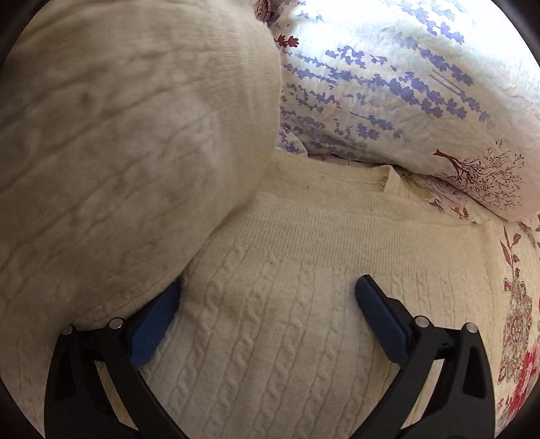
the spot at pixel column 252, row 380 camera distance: 7.4 cm
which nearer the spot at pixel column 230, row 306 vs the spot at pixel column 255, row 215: The spot at pixel column 230, row 306
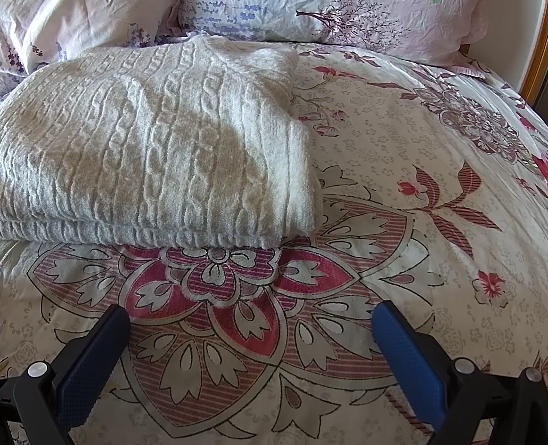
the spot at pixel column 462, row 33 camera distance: 27.5 cm
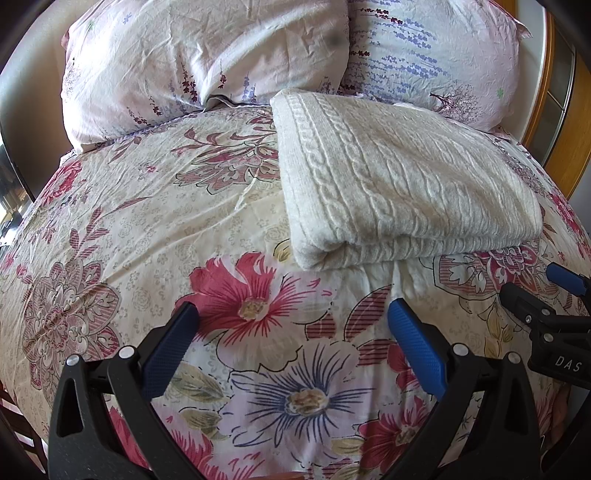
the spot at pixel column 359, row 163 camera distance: 11.0 cm
